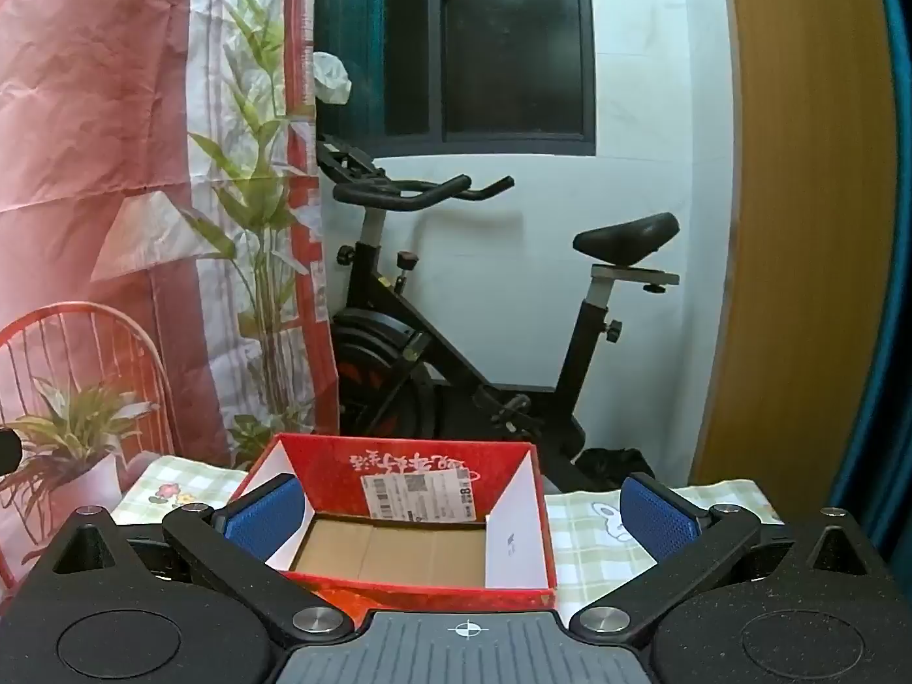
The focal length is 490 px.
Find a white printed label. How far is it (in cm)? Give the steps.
Pixel: (414, 497)
Endpoints: (366, 501), (472, 494)
Apparent size = sqrt((472 - 366)**2 + (501 - 494)**2) = 106 px
Real size ~ 13.0 cm
Depth = focal length * real size / apparent size = 490 * 13.0 / 106 = 60.1 cm
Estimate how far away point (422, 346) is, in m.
1.242
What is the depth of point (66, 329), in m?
0.520
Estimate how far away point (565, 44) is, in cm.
124.2
